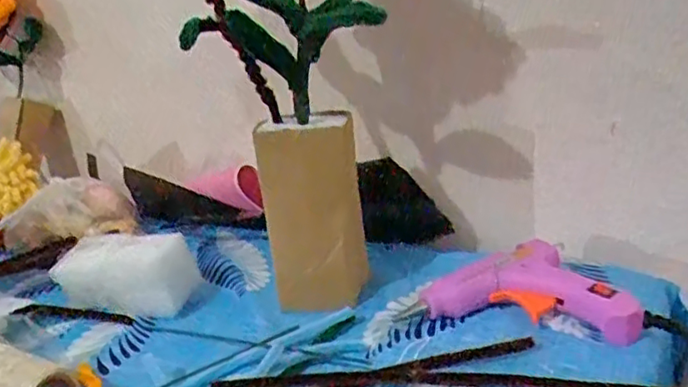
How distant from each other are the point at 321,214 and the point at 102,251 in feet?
0.588

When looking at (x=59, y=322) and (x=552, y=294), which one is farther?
(x=59, y=322)

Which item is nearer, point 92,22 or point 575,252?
point 575,252

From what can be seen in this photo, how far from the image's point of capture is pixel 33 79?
772 millimetres

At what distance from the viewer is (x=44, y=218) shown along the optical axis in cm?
59.9

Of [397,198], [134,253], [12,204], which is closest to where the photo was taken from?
[134,253]

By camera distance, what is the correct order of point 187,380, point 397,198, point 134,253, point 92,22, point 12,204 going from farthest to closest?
1. point 92,22
2. point 12,204
3. point 397,198
4. point 134,253
5. point 187,380

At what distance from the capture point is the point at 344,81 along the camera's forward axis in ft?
1.820

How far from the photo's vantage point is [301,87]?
425 millimetres

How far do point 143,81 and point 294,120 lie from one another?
316 millimetres

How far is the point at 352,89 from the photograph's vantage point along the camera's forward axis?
1.809 feet

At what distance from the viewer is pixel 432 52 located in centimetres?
56.9

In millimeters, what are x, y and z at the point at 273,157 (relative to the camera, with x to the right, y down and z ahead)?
(-47, -24, 415)

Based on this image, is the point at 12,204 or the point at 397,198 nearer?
the point at 397,198

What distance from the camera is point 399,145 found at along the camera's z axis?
0.547 metres

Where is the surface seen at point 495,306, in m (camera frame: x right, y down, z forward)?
(0.098, 0.073, 0.408)

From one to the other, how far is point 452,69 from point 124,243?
316mm

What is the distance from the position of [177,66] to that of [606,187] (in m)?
0.418

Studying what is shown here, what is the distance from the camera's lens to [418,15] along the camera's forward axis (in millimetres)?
537

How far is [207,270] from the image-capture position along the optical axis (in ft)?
1.734

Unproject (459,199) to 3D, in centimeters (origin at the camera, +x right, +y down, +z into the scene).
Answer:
(9.9, 0.5, 53.8)

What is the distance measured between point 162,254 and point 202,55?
0.727ft

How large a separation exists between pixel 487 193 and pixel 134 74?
405 mm
